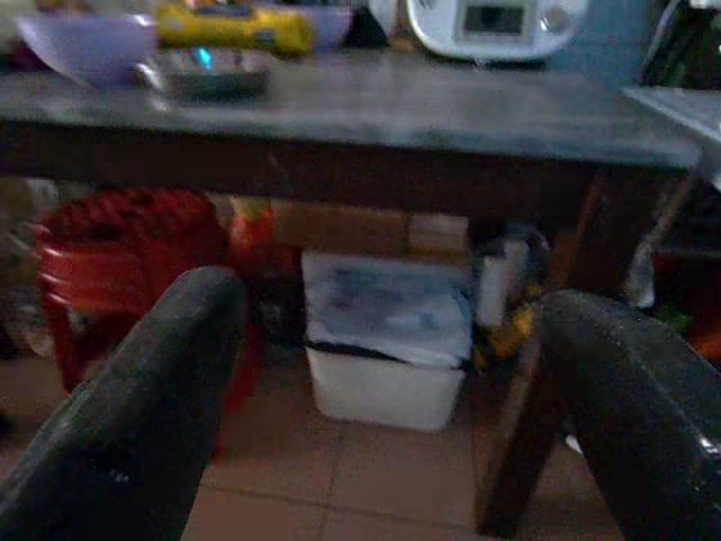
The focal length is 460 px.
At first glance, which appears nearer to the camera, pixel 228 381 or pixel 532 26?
pixel 228 381

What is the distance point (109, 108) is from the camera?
0.442 metres

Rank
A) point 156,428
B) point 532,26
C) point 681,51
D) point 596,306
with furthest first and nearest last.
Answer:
point 681,51, point 532,26, point 596,306, point 156,428

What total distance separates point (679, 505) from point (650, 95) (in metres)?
0.714

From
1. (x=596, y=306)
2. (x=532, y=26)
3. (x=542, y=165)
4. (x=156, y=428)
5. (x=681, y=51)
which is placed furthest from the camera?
(x=681, y=51)

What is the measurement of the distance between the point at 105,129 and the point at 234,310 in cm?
48.5

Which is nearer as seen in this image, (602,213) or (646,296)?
(602,213)

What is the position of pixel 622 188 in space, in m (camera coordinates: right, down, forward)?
(0.242, -0.076, 0.427)

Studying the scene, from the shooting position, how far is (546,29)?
701 millimetres

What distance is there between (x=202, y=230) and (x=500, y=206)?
1.775 ft

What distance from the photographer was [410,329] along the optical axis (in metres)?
0.864

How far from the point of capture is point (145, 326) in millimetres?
73

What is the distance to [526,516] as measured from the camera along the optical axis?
2.754 ft

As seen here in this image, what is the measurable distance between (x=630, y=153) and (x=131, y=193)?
841mm

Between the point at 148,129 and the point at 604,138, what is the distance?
0.428 meters

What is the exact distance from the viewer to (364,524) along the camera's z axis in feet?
2.697

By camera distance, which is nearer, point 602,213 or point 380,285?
point 602,213

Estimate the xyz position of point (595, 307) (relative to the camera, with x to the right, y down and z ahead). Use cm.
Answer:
(4.3, 0.7, 8.6)

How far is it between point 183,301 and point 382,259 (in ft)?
3.037

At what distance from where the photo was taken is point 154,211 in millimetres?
824

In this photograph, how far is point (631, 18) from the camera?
2.967 feet

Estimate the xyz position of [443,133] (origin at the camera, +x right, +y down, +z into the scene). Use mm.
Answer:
(69, -122, 408)

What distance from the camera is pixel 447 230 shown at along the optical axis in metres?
1.003
